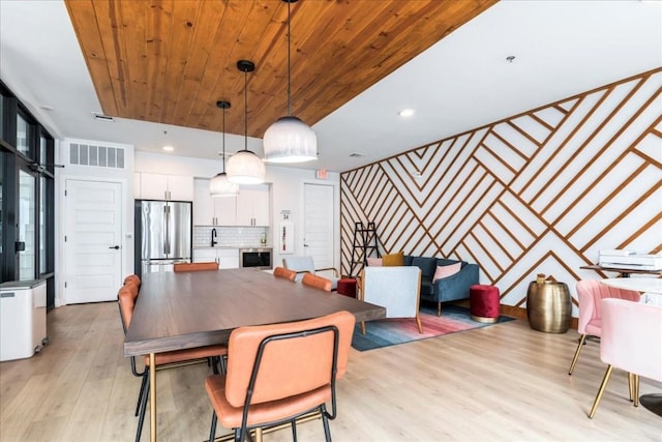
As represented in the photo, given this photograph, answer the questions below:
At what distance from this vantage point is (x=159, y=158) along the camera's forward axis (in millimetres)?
5883

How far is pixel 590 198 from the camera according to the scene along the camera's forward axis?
352 centimetres

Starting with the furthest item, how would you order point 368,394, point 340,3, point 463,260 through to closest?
point 463,260 > point 368,394 > point 340,3

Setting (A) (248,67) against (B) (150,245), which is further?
(B) (150,245)

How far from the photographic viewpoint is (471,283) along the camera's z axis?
4551 millimetres

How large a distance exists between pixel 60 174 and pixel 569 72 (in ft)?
21.5

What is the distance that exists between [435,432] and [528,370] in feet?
4.18

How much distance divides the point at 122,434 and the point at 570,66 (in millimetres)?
4260

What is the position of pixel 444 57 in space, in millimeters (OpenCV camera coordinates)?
(925, -1335, 2730)

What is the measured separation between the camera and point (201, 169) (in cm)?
622

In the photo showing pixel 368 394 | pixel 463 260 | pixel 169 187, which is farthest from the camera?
pixel 169 187

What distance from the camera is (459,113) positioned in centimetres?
404

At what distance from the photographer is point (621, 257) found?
2.98 metres

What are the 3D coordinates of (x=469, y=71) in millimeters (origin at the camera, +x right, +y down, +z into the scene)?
(1233, -1330, 2984)

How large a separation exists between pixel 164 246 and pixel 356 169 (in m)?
4.08

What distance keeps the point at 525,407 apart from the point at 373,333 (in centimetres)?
168

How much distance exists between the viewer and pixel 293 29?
2.09 metres

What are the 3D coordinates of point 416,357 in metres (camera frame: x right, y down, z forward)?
(0.74, 1.19, 2.91)

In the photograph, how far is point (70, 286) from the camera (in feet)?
16.5

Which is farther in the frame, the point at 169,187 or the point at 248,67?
the point at 169,187

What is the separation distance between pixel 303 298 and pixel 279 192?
529cm

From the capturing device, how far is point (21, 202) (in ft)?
12.0
